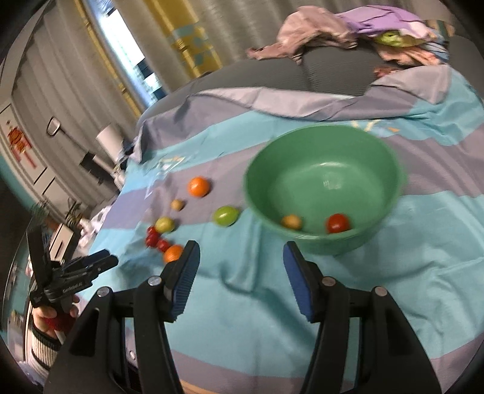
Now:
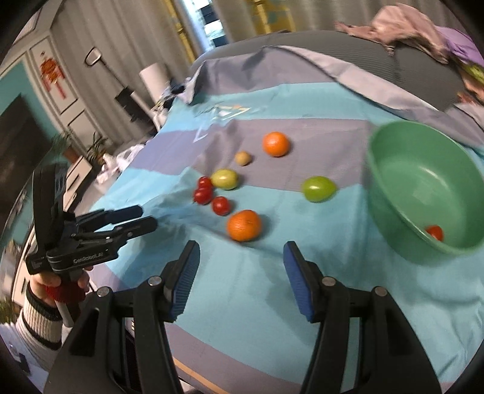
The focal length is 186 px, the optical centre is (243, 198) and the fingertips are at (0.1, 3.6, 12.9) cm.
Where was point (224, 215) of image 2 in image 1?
[165, 252]
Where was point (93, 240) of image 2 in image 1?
[74, 275]
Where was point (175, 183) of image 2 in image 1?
[132, 236]
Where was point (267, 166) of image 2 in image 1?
[195, 206]
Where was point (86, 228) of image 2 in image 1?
[69, 271]
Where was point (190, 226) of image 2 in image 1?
[145, 265]
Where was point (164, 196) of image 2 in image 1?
[126, 247]
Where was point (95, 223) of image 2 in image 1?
[75, 267]
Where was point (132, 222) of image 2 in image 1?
[100, 261]
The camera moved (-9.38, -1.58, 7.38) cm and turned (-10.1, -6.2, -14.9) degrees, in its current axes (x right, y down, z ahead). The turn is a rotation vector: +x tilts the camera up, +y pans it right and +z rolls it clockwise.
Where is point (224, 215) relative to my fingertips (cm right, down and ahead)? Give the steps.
Match in image 1: (165, 252)
Lens distortion: too large to triangulate
Depth ≈ 27.1 cm
Right of the camera = (x - centre x) × depth / focal length = (224 - 243) × 27.1 / 186 = -2.8 cm
Down from the camera = (y - centre y) × depth / focal length = (215 - 198) × 27.1 / 186 = 2.5 cm
Offset = (right, down, depth) - fingertips = (-2.8, 2.5, 27.1) - (0.1, 3.6, 12.9) = (-2.9, -1.1, 14.2) cm
Between the fingers? no
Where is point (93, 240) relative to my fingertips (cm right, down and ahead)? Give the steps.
Match in image 1: (74, 275)
Lens distortion: too large to triangulate
Depth ≈ 13.0 cm
Right of the camera ≈ -14.1 cm
Down from the camera ≈ 3.9 cm
Offset = (right, down, depth) - fingertips = (-14.1, 3.9, 13.0) - (0.1, 3.6, 12.9) = (-14.2, 0.3, 0.1) cm
Between the fingers? no
